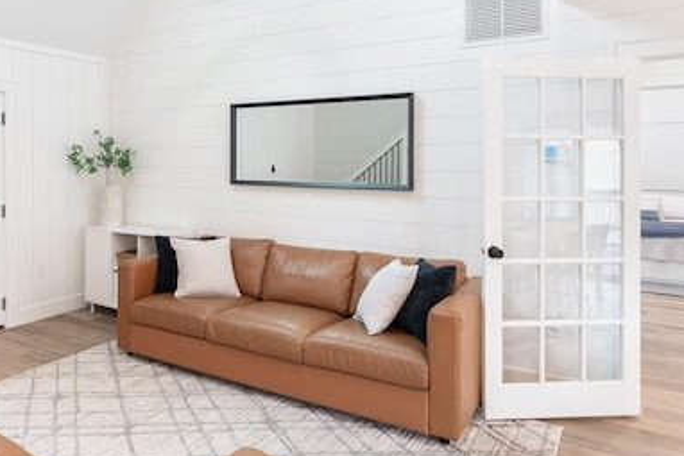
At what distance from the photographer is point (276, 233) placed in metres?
4.53

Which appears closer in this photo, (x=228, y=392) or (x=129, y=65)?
(x=228, y=392)

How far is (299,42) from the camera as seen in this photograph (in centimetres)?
432

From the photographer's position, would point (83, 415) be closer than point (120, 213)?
Yes

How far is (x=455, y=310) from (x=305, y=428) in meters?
0.99

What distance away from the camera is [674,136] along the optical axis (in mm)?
8090

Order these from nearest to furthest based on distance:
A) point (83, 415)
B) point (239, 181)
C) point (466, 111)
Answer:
point (83, 415) < point (466, 111) < point (239, 181)

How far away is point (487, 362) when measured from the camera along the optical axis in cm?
324

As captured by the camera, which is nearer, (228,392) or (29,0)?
(228,392)

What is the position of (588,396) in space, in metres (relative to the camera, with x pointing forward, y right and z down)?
(3.35, 1.29, 0.89)

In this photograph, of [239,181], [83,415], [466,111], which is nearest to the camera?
[83,415]

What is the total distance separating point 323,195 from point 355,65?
971 millimetres

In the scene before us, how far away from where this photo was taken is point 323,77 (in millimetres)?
4252

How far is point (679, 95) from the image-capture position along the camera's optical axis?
26.5 ft

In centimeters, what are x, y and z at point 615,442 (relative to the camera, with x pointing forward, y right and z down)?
(310, 131, 105)

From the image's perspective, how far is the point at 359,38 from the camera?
4.10 m

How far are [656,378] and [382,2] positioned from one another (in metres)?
3.03

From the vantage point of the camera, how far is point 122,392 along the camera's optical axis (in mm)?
3370

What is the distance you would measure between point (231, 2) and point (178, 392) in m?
3.06

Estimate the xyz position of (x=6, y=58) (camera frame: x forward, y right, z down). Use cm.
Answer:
(433, -273, -139)

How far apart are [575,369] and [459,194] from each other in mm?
1205

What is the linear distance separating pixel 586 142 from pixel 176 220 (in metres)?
3.28

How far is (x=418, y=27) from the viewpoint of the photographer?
391cm
